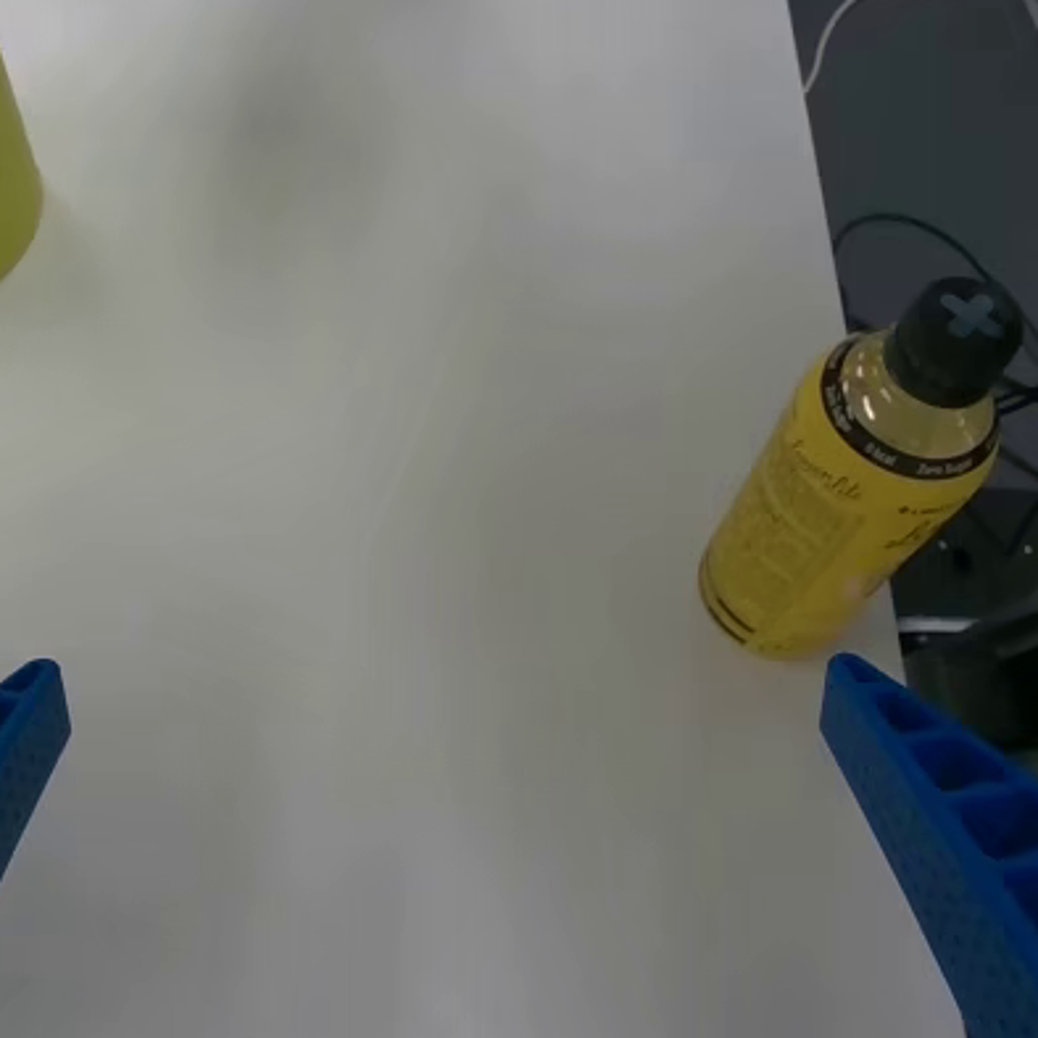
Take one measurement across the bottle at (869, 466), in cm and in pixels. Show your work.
True span ≈ 6.0 cm
Edges: (796, 395), (936, 531)
Span in pixels = √((936 - 796)² + (531 - 395)²) = 195 px
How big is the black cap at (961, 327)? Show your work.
True span ≈ 3.8 cm
Edges: (914, 397), (993, 282)
Span in pixels = √((993 - 914)² + (397 - 282)²) = 140 px
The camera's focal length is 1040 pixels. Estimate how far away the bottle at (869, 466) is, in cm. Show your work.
Depth = focal length · true span / span in pixels = 1040 · 6.0 / 195 = 32.0 cm
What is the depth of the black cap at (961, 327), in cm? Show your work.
Depth = focal length · true span / span in pixels = 1040 · 3.8 / 140 = 28.2 cm
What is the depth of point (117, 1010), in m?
0.369
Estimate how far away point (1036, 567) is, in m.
0.980
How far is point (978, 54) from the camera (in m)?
1.731
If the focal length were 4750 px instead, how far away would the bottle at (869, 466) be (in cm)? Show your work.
Depth = focal length · true span / span in pixels = 4750 · 6.0 / 195 = 146.2 cm
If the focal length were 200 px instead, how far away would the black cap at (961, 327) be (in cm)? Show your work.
Depth = focal length · true span / span in pixels = 200 · 3.8 / 140 = 5.4 cm
